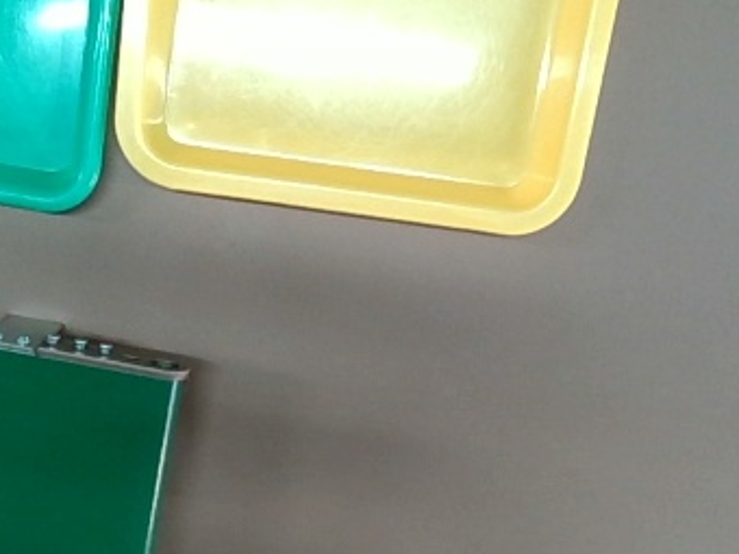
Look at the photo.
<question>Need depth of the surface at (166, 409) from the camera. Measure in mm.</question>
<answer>453</answer>
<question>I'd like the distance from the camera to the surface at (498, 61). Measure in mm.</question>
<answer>507</answer>
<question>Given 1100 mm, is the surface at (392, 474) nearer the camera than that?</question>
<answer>yes</answer>
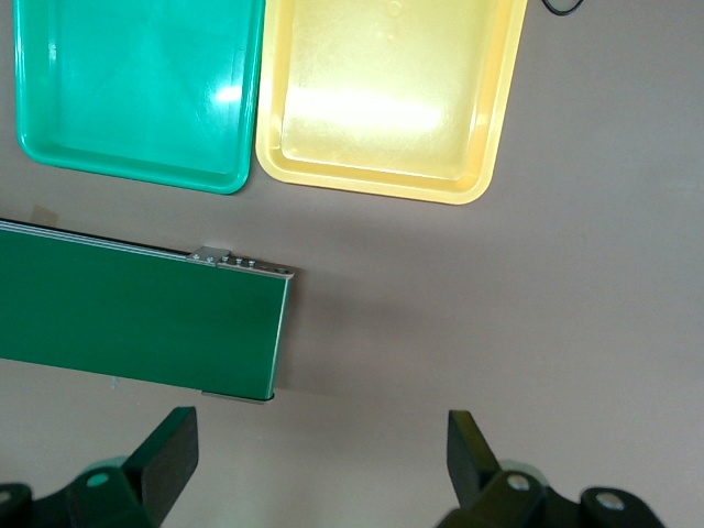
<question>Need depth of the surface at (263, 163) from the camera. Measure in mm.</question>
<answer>469</answer>
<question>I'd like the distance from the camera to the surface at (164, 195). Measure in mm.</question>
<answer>503</answer>
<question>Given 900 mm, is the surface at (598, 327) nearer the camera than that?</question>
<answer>yes</answer>
